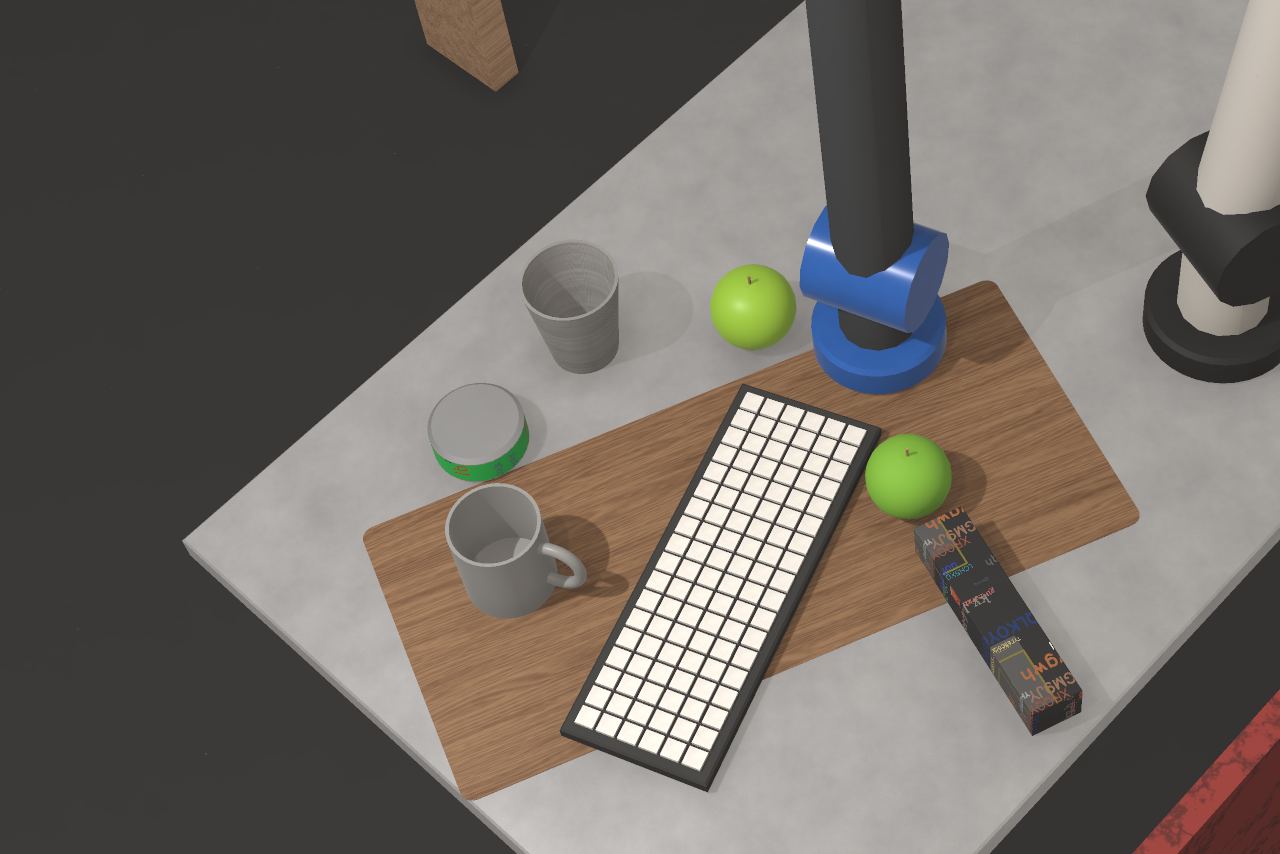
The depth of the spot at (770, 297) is 2.0 m.
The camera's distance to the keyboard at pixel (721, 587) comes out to 1.9 m.
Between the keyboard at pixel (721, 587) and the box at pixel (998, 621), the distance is 0.2 m.
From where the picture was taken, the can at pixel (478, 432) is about 2.0 m away.
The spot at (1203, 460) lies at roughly 1.9 m from the camera.
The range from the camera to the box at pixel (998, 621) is 1.8 m.
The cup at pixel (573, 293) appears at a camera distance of 2.1 m.
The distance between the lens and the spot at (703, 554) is 1.9 m.
